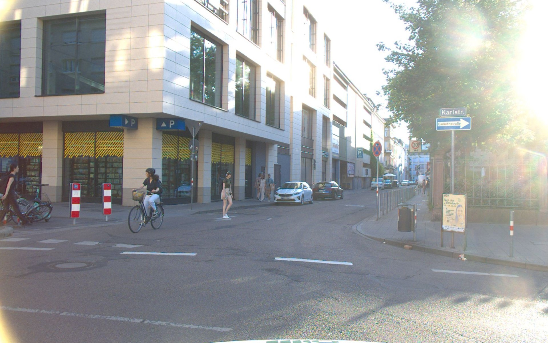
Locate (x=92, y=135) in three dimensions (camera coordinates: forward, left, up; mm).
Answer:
(21786, 8813, 1494)

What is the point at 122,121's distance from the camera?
64.0ft

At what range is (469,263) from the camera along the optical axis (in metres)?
9.75

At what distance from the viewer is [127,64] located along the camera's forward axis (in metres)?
19.2

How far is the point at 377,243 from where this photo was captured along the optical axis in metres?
12.0

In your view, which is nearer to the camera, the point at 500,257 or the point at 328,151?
the point at 500,257

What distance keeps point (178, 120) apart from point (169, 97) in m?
1.50

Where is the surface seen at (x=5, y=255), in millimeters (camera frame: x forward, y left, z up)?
(8654, 5118, -1546)

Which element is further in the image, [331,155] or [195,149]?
[331,155]

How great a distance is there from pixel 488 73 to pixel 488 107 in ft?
3.72

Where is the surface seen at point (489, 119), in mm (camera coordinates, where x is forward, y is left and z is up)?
(15867, -7246, 1613)

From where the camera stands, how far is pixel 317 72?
47929 mm

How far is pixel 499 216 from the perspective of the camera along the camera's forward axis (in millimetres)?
16102

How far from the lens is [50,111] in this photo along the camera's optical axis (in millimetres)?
20499

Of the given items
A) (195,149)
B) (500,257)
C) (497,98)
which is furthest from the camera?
(195,149)

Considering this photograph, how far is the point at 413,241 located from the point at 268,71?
20.4m

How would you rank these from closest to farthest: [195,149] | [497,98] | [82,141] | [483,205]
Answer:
[497,98] < [483,205] < [195,149] < [82,141]

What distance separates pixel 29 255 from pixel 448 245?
9332 mm

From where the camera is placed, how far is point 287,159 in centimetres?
3884

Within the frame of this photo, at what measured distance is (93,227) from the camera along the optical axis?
13.9m

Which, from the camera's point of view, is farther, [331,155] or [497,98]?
[331,155]

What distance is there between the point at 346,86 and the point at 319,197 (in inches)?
1231

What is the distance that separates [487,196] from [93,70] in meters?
41.9
